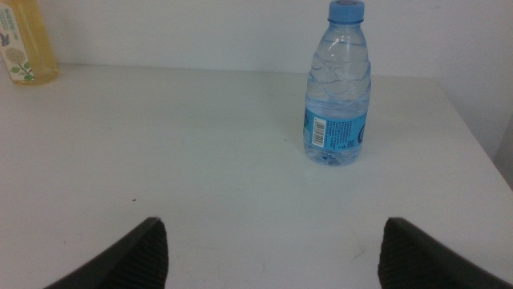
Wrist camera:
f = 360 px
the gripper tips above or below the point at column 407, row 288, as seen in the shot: above
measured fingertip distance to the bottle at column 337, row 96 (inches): 9.7
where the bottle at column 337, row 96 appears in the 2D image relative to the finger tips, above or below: above
